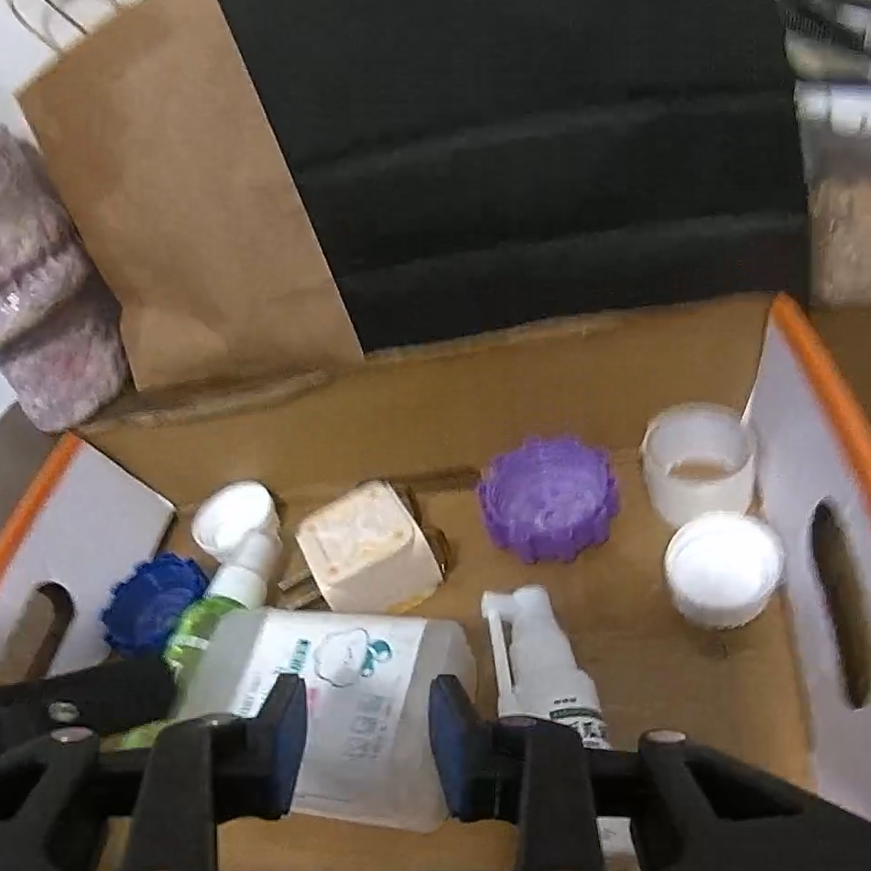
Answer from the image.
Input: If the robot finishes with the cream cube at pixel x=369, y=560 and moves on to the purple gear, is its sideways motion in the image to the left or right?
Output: right
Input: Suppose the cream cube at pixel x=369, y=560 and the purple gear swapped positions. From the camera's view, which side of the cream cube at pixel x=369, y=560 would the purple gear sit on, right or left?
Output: left
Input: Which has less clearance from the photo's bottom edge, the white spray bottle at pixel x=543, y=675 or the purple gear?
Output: the white spray bottle
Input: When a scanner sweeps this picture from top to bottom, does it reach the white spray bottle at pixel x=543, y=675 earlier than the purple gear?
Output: no
